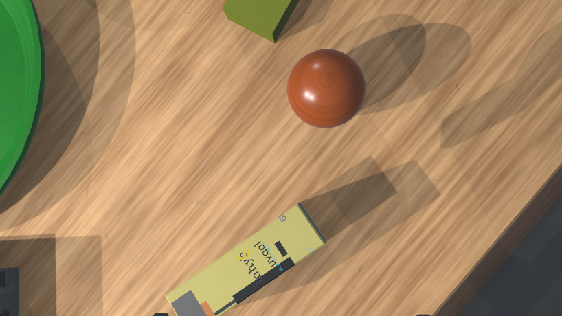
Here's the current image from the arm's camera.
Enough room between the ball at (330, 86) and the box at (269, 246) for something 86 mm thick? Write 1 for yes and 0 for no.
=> 0
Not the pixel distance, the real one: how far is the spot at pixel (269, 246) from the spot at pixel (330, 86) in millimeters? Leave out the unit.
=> 80
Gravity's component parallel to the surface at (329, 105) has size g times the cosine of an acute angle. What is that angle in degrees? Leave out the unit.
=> 53
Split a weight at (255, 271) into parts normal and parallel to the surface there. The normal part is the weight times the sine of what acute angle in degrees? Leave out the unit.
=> 90
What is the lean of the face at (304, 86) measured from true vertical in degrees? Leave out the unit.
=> 55
